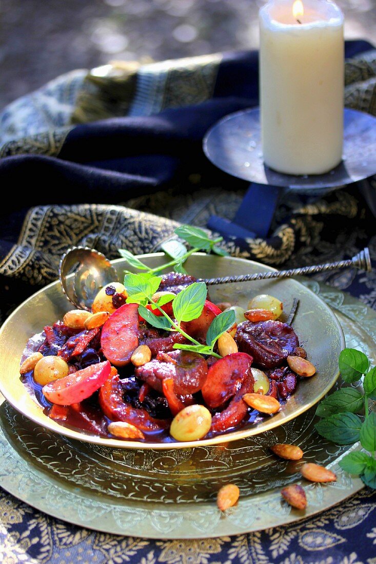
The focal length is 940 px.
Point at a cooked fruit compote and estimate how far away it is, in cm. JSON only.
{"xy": [164, 363], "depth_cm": 54.1}
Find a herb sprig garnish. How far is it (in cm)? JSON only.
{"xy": [348, 417], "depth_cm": 53.6}
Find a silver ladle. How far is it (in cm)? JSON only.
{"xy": [106, 274], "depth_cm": 66.4}
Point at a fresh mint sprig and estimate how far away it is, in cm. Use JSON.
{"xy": [179, 308], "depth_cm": 54.9}
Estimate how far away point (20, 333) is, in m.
0.61
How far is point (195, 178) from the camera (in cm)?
84.1
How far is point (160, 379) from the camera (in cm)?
53.0
